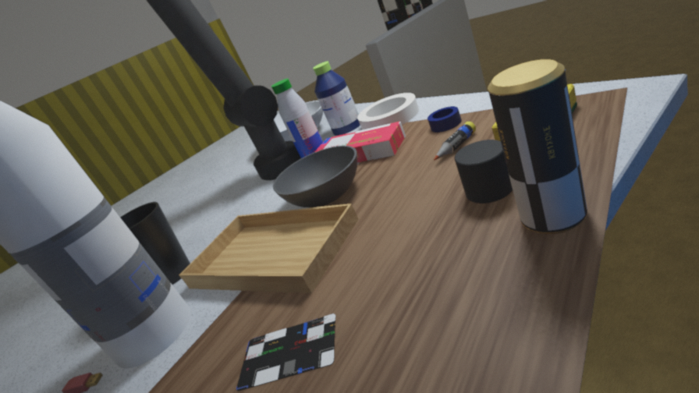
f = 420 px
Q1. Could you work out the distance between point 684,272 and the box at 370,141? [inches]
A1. Best guess: 42.9 in.

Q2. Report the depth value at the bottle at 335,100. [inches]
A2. 29.5 in or so.

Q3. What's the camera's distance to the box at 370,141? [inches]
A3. About 24.3 in.

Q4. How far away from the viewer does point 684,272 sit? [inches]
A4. Maybe 45.6 in.

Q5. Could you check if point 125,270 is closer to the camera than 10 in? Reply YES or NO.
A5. NO

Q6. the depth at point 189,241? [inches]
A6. It's 25.1 in away.

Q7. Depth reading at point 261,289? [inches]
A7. The camera is 17.4 in from point 261,289.

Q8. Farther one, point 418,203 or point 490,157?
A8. Point 418,203 sits farther back.

